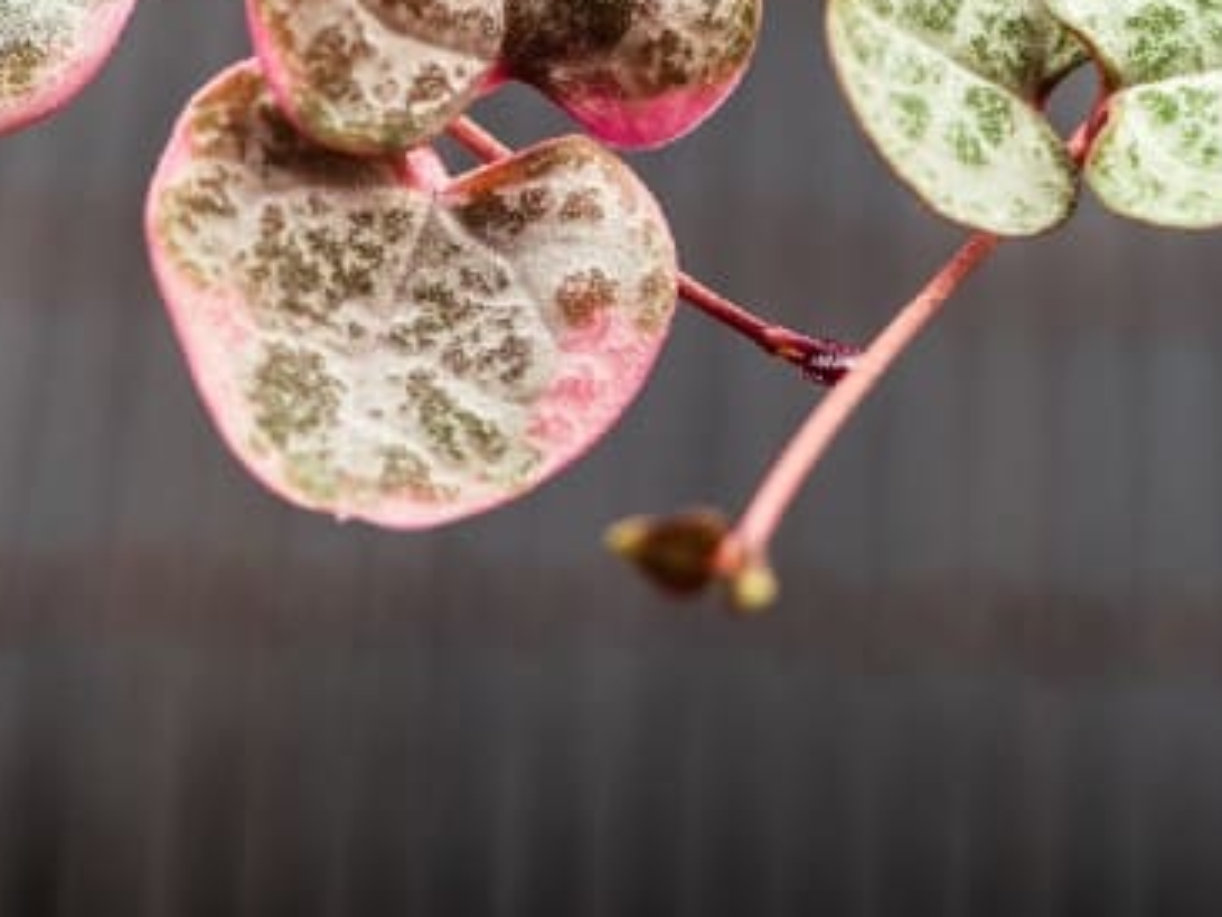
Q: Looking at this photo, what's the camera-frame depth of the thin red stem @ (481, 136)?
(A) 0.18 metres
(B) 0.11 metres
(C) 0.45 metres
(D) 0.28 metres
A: (A) 0.18 metres
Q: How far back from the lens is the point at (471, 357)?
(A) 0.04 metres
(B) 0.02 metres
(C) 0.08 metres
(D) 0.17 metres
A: (D) 0.17 metres
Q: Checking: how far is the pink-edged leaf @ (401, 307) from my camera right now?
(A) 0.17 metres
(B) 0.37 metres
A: (A) 0.17 metres
